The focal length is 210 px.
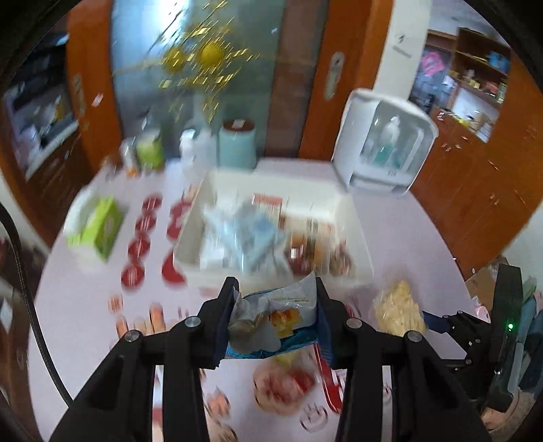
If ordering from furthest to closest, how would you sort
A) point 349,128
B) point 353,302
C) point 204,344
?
point 349,128, point 353,302, point 204,344

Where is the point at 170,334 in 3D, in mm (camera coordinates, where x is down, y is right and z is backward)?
(40, -38, -66)

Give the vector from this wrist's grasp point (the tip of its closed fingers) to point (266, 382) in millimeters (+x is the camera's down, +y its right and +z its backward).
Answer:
(200, -4, -131)

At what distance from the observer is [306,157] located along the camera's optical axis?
694 mm

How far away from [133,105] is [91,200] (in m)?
0.335

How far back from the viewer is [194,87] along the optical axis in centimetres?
46.4

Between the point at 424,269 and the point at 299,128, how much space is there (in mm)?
566

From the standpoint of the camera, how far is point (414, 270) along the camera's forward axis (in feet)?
1.419

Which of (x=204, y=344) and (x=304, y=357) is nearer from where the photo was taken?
(x=204, y=344)

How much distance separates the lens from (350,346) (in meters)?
0.067

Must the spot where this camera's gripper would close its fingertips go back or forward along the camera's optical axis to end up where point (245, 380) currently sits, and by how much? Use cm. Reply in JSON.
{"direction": "forward", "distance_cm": 12.9}

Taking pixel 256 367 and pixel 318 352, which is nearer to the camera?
pixel 256 367

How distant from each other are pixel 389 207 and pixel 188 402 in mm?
678

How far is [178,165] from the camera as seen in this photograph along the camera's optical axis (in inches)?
23.01

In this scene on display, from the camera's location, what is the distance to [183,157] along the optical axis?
1.806 ft

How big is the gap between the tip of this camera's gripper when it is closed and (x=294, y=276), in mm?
211

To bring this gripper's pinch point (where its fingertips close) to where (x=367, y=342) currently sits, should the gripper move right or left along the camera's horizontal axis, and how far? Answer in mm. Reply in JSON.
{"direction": "right", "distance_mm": 36}

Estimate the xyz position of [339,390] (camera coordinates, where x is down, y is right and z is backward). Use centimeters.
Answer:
(26.3, 11.4, -25.5)

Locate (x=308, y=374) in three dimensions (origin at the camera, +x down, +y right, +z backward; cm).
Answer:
(23.1, 6.2, -27.5)

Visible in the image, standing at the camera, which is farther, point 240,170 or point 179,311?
point 240,170

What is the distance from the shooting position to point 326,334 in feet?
0.258

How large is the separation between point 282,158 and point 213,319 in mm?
694

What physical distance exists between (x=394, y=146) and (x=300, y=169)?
30.4 cm

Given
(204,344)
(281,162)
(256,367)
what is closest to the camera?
(204,344)

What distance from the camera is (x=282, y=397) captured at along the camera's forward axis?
0.246m

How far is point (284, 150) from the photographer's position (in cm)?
68.2
